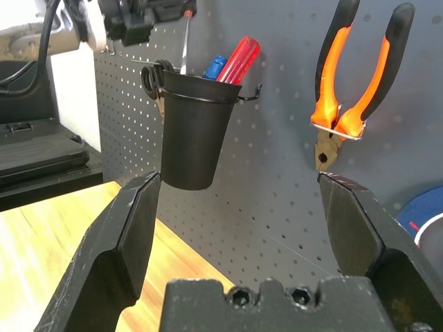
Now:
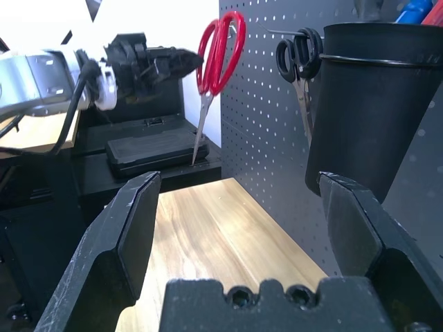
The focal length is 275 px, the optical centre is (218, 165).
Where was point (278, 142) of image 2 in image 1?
[150, 146]
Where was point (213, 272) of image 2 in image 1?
hidden
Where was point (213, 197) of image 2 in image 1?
[97, 201]
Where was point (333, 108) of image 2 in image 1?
[173, 125]
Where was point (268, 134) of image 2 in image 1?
[142, 140]
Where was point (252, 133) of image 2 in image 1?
[128, 139]
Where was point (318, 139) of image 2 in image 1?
[166, 145]
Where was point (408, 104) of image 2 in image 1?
[214, 123]
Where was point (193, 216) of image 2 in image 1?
[75, 220]
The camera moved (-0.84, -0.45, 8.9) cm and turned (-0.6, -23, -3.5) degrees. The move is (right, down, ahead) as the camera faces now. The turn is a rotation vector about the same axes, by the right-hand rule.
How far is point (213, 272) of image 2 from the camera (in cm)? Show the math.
Same point in image 1: hidden, so can't triangulate
Estimated depth ~ 39.1 cm
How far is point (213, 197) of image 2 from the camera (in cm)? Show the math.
Same point in image 1: (97, 201)
Lens distortion: small
Corrected for the turn = (97, 201) rotated by (0.6, 23, 3.5) degrees = (213, 191)
Parallax in y = 191 - 197 = -6 px, too small to triangulate
Estimated depth ~ 57.4 cm
